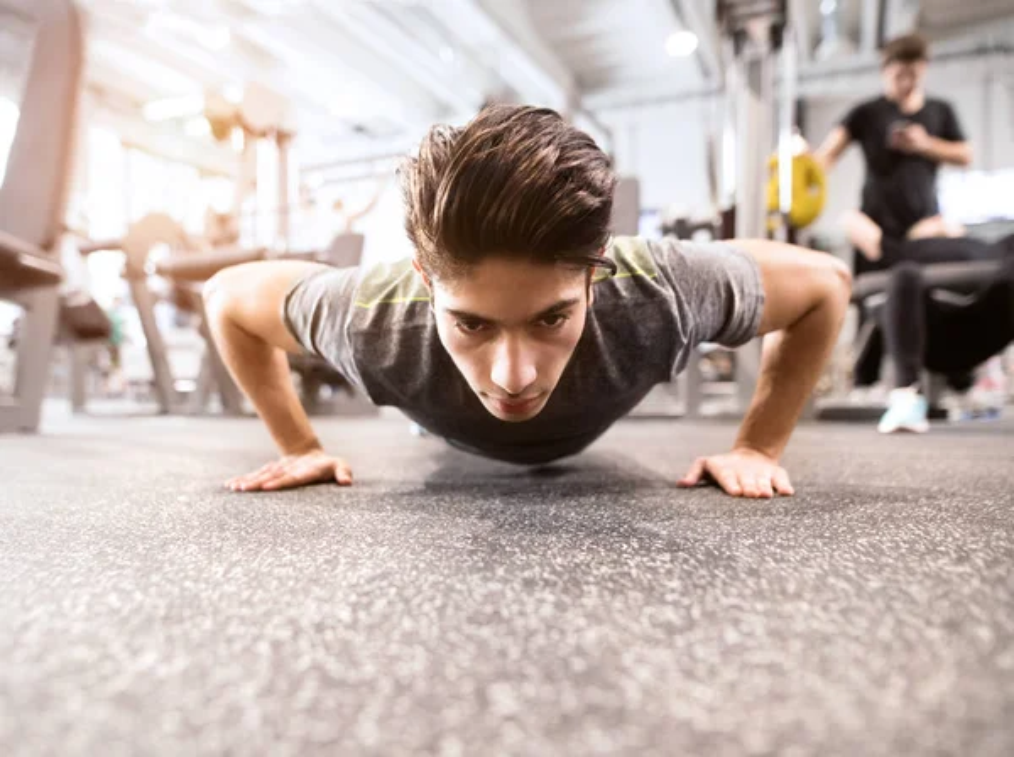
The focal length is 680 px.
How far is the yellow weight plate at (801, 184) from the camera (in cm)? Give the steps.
Edges: (797, 154), (798, 229)
Physical size ≈ 23.4 cm
Apparent size = √((798 - 797)² + (229 - 154)²) = 75 px
Depth = focal length · physical size / apparent size = 680 · 23.4 / 75 = 212.2 cm
